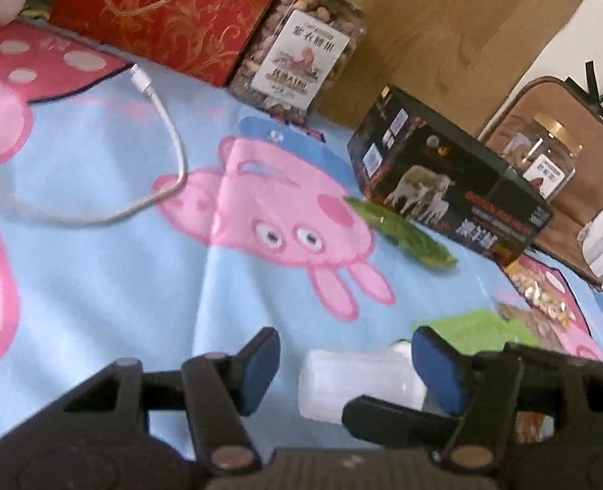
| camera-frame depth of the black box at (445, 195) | 0.338 meters |
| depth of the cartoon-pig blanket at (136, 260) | 0.170 meters |
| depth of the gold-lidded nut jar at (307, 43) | 0.336 meters |
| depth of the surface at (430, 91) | 0.516 meters |
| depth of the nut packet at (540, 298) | 0.377 meters |
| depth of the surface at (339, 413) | 0.140 meters |
